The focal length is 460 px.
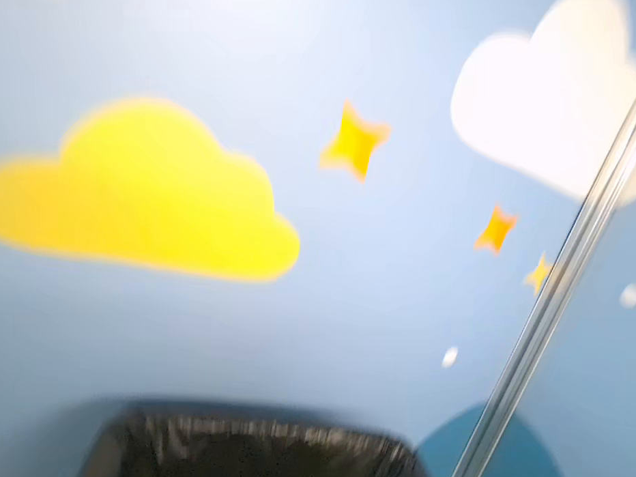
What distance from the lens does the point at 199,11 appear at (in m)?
0.354

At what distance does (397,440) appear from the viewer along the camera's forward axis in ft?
1.528

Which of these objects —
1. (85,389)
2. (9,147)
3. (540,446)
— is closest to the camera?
(9,147)

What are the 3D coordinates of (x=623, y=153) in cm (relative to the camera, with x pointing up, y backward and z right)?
(11.2, -58.8, 42.9)

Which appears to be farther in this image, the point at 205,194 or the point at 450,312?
the point at 450,312

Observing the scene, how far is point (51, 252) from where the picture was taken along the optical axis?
0.382 metres

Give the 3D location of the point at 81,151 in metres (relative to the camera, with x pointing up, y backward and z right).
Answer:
(0.055, -0.363, -0.161)

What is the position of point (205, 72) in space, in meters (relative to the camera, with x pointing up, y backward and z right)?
(0.113, -0.370, -0.079)

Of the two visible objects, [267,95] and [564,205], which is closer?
[267,95]

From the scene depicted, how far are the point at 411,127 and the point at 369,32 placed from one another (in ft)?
0.309

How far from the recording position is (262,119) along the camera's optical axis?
15.70 inches

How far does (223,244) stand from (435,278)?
261mm

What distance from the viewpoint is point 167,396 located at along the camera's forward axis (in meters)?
0.472

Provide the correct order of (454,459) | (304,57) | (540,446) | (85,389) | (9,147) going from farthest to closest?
(454,459), (540,446), (85,389), (304,57), (9,147)

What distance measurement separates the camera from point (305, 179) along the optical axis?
435 millimetres

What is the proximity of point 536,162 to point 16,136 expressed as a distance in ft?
1.665

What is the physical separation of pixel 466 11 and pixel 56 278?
0.408 m

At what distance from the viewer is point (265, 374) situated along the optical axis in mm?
508

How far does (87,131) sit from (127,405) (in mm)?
240

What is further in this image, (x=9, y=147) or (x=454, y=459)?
(x=454, y=459)

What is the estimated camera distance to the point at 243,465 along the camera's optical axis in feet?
1.406

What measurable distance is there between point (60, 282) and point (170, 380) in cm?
13.3

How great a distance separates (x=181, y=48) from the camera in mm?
359
